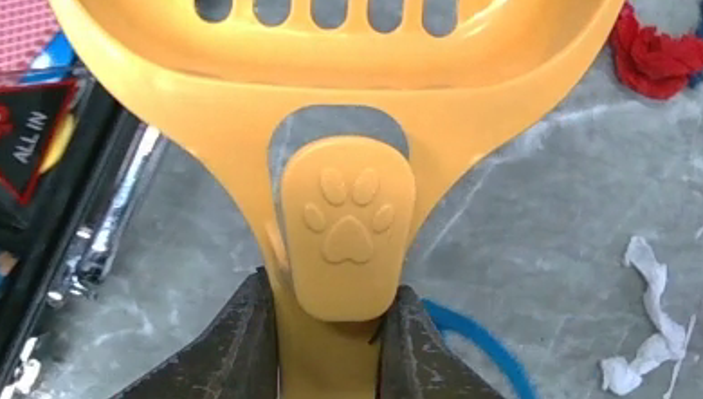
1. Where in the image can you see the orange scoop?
(x=330, y=65)
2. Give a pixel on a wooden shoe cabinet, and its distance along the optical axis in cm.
can't see any wooden shoe cabinet
